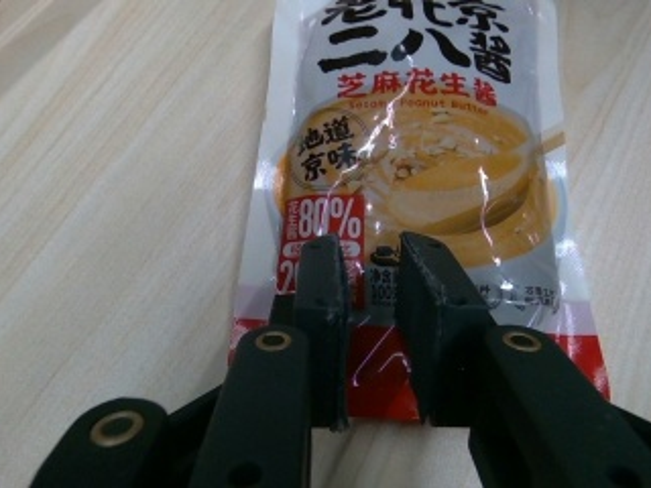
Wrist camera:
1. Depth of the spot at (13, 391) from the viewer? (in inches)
4.4 inches
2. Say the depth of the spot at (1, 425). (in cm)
11.0 centimeters
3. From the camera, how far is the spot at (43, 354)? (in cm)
11.6 centimeters
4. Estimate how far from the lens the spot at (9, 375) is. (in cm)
11.4 centimeters
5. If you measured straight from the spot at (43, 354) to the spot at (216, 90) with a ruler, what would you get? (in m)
0.093 meters
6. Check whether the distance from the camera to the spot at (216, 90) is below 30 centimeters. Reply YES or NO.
YES
